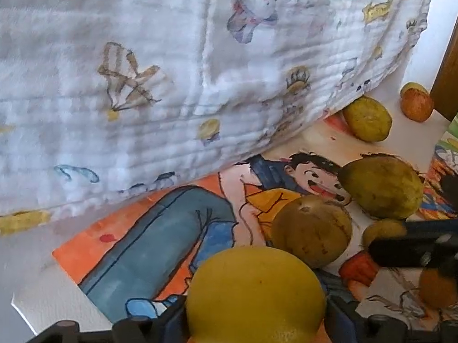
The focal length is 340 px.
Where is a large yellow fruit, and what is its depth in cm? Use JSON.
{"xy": [253, 305], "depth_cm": 11.8}
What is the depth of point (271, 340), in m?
0.119
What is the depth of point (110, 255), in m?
0.175
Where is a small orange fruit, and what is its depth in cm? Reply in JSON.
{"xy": [435, 287], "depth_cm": 20.2}
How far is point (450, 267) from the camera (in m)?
0.125
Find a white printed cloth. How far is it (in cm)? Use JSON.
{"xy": [120, 65], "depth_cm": 11.8}
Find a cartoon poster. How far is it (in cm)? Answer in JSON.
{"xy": [148, 242], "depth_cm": 19.1}
